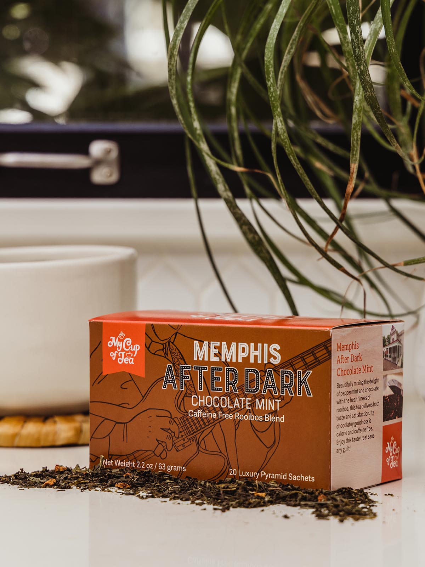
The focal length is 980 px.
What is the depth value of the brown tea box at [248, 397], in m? Its depth is about 0.583 m.
